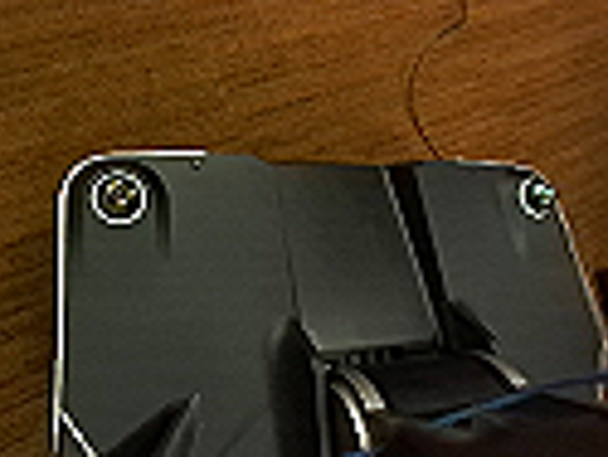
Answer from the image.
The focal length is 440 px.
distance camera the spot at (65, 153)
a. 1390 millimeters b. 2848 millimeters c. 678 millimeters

c

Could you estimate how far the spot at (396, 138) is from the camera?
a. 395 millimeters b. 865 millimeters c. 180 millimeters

b

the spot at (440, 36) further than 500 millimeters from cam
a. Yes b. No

a

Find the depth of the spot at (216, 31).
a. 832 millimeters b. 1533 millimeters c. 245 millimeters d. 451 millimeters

a

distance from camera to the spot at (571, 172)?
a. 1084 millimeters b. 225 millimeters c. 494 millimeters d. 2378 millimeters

a

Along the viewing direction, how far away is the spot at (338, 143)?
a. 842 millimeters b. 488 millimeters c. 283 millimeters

a

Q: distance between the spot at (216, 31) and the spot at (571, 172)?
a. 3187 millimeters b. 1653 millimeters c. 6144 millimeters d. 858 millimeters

d

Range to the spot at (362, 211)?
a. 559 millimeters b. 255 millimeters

a

